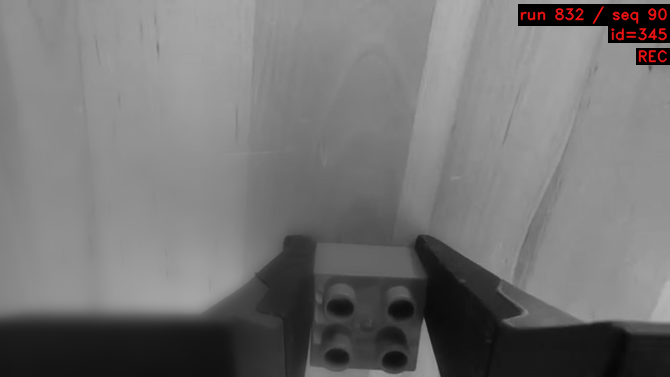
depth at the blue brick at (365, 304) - 9.2 centimetres
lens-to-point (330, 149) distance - 9.2 centimetres
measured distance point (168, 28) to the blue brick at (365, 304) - 8.7 centimetres
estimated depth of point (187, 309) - 10.6 centimetres
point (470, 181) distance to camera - 9.6 centimetres
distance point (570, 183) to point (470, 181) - 3.0 centimetres
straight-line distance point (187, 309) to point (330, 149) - 6.8 centimetres
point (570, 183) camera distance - 9.7 centimetres
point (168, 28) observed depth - 8.2 centimetres
